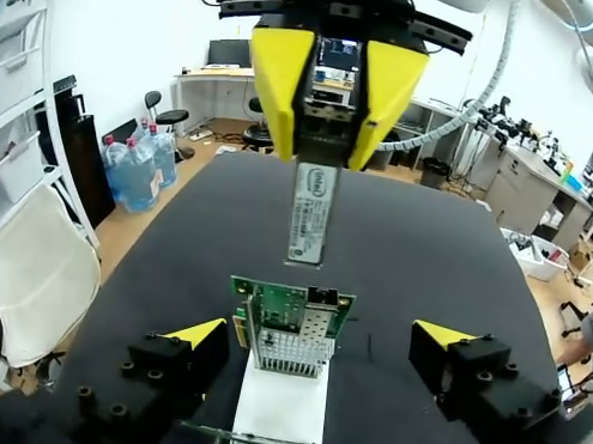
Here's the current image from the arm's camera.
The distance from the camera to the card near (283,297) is 0.4 ft.
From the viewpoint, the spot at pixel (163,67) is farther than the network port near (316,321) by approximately 5.8 ft.
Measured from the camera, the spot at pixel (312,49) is 0.3 ft away.
